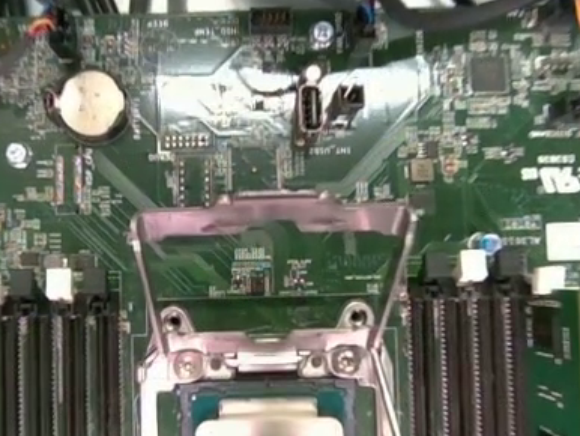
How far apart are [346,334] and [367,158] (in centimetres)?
5.5

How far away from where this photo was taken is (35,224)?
0.178m

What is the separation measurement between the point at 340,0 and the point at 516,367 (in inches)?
5.10

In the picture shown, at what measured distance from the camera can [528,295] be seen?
0.179 meters

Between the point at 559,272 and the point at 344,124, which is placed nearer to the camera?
the point at 559,272

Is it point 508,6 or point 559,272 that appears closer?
point 559,272

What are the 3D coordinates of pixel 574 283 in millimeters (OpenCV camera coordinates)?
(88, 21, 191)

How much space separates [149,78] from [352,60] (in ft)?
0.210

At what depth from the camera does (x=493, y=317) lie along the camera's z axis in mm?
183

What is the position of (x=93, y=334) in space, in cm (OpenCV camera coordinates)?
(-5.9, 3.5, 17.3)

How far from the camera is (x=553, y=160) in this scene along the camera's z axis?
0.195 meters

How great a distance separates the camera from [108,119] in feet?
0.583

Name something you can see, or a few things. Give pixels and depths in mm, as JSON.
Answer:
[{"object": "raised load plate", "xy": [269, 218], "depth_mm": 184}, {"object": "socket", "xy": [160, 409], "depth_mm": 174}]

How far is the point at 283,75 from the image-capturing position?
0.190 meters

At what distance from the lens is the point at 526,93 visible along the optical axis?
7.74 inches

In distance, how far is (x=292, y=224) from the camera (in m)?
0.185

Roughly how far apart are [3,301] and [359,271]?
10.6 cm

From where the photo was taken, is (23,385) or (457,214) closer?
(23,385)
